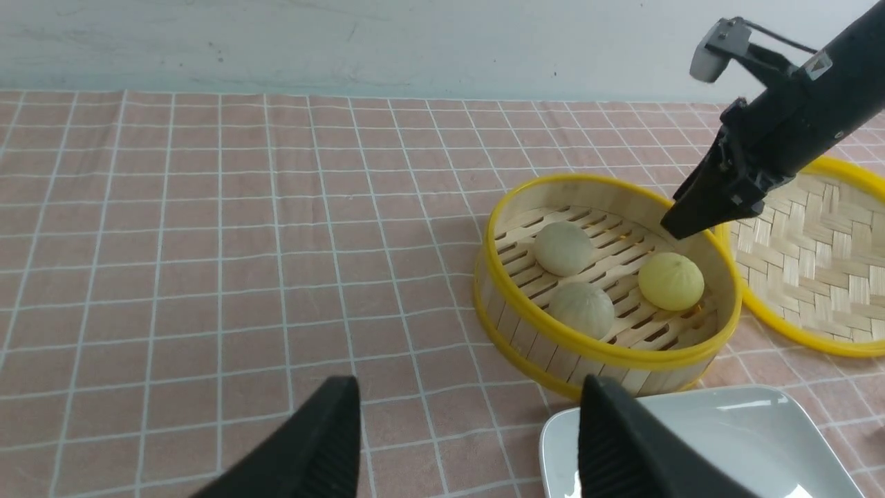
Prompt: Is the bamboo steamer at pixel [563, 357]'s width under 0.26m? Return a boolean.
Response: true

